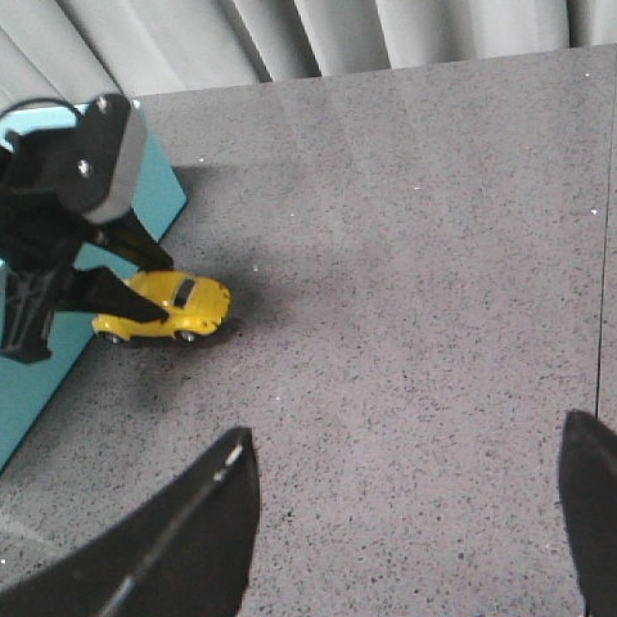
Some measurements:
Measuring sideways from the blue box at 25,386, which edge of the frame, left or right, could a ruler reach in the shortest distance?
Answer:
left
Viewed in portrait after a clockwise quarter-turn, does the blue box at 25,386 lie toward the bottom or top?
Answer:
top
